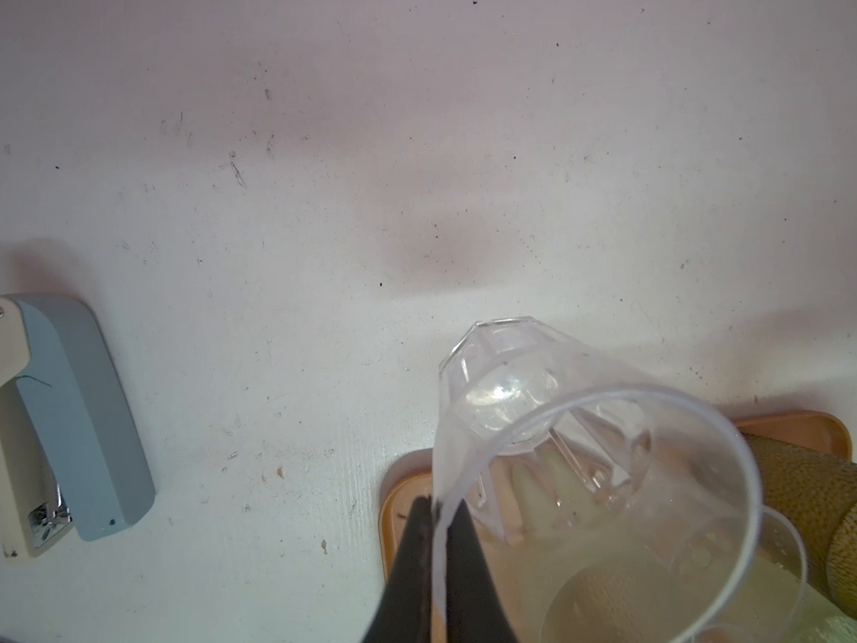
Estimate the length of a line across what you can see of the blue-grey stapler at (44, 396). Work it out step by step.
Real size ≈ 14.2 cm
Edge pixels: (17, 294), (83, 539)
Apparent size = √((83 - 17)² + (539 - 294)²) = 254 px
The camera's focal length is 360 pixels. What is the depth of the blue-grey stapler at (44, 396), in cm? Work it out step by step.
Depth = focal length × real size / apparent size = 360 × 14.2 / 254 = 20.1 cm
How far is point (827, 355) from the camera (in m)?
0.293
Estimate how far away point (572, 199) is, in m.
0.260
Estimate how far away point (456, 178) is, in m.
0.252
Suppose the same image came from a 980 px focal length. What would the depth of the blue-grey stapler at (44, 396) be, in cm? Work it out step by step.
Depth = focal length × real size / apparent size = 980 × 14.2 / 254 = 54.8 cm
